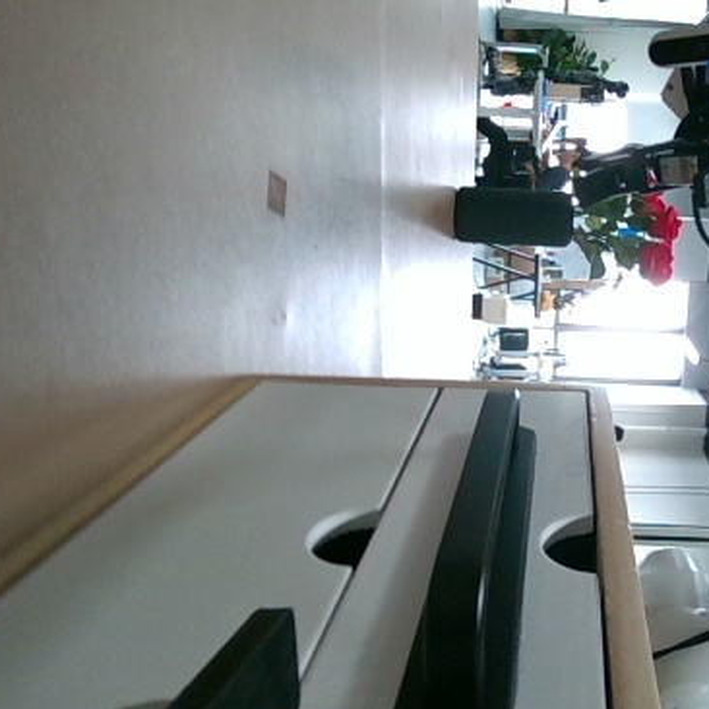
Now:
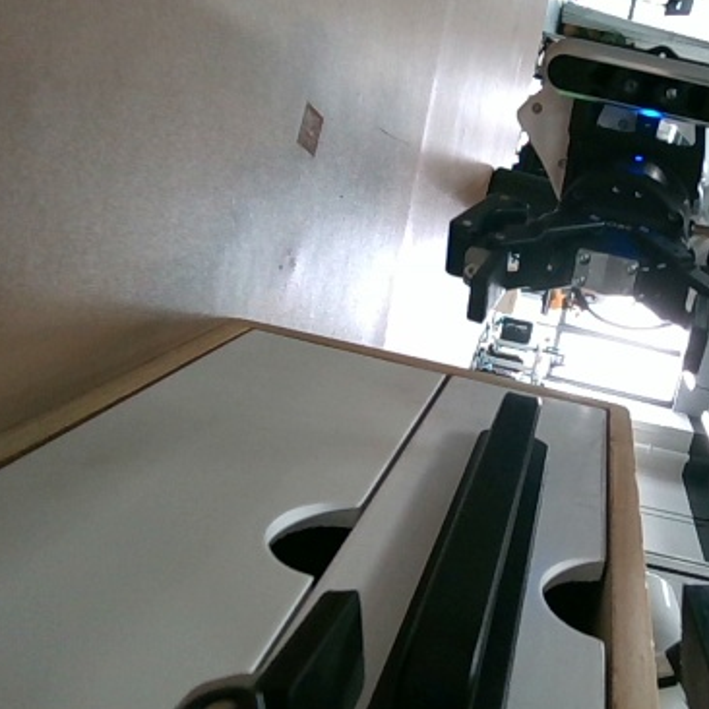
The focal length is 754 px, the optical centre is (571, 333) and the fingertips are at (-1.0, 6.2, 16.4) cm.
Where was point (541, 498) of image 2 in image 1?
[533, 475]
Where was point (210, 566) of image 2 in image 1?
[266, 574]
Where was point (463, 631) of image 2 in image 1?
[469, 574]
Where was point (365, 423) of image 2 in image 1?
[373, 440]
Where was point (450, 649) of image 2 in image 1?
[462, 594]
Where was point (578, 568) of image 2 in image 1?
[571, 524]
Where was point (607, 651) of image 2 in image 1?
[599, 580]
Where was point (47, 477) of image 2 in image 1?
[119, 531]
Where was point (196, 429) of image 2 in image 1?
[230, 471]
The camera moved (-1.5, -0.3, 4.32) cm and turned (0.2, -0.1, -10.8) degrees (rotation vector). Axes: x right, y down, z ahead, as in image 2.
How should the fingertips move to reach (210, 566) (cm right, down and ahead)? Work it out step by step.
Same point in image 1: (266, 574)
Lens distortion: small
With the camera's turn undone = (266, 574) rotated by (-0.2, 0.1, 10.8) degrees = (227, 515)
Parallax in y = 515 - 566 = -51 px
Pixels from centre = 515 - 333 = 182 px
Depth = (focal length * move down - pixels from centre * move ahead) / parallax = (754 * (-0.3) - 182 * 4.32) / (-51) = (-226.2 - 786.24) / (-51) = -1012.44 / (-51) = 19.9 cm
Right of the camera = (x - centre x) * depth / focal length = (210 - 571) * 19.9 / 754 = -9.5 cm
Down from the camera = (y - centre y) * depth / focal length = (566 - 333) * 19.9 / 754 = 6.1 cm
From the fingertips = (right, down, depth) - fingertips = (-9.5, 6.1, 19.9) - (-1.0, 6.2, 16.4) = (-8.5, -0.1, 3.5) cm
Would closing now pinch that exact spot? no
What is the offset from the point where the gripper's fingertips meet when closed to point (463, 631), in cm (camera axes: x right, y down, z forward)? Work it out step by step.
Same point in image 1: (469, 574)
Lens distortion: small
With the camera's turn undone = (469, 574) rotated by (-0.2, 0.1, 10.8) degrees = (427, 554)
Parallax in y = 554 - 631 = -77 px
Pixels from centre = 554 - 333 = 221 px
Depth = (focal length * move down - pixels from centre * move ahead) / parallax = (754 * (-0.3) - 221 * 4.32) / (-77) = (-226.2 - 954.72) / (-77) = -1180.92 / (-77) = 15.3 cm
Right of the camera = (x - centre x) * depth / focal length = (463 - 571) * 15.3 / 754 = -2.2 cm
Down from the camera = (y - centre y) * depth / focal length = (631 - 333) * 15.3 / 754 = 6.0 cm
From the fingertips = (right, down, depth) - fingertips = (-2.2, 6.0, 15.3) - (-1.0, 6.2, 16.4) = (-1.2, -0.2, -1.1) cm
Would closing now pinch that exact spot? yes
